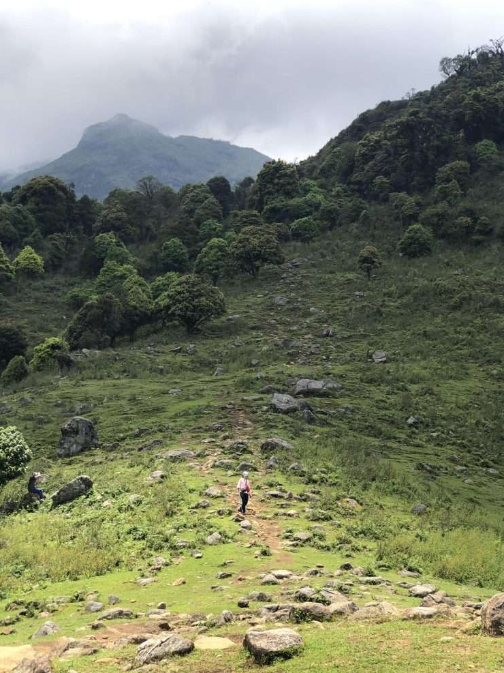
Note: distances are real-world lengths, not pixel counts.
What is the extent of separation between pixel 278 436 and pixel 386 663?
19908mm

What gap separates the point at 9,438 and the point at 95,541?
26.7 feet

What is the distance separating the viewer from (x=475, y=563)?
47.3 feet

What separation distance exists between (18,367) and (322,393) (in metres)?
32.9

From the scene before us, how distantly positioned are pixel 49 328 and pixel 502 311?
5440 cm

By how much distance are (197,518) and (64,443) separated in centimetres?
1440

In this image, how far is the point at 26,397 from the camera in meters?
41.3

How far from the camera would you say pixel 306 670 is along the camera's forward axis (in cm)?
746

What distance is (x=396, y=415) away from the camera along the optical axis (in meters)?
33.8

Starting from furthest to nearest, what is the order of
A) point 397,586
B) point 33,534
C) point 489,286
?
point 489,286 → point 33,534 → point 397,586

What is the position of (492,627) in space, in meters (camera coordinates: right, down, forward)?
(3.88, 4.69, 8.32)

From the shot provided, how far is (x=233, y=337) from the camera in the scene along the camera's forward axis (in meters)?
56.2

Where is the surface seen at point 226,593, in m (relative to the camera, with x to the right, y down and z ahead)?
(-0.57, 5.73, 11.55)

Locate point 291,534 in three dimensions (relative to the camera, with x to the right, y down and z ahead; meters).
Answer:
(1.24, 6.13, 16.01)

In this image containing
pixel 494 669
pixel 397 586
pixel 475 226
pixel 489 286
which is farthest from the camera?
pixel 475 226

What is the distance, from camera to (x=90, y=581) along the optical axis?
42.8 feet

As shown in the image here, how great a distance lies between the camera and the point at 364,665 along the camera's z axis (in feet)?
24.4

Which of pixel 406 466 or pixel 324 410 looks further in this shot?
pixel 324 410

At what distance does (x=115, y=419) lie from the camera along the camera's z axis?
3374 centimetres

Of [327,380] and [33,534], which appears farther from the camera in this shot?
[327,380]

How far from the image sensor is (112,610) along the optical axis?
1054 centimetres

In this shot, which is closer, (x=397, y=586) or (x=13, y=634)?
(x=13, y=634)

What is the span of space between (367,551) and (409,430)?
17642 mm
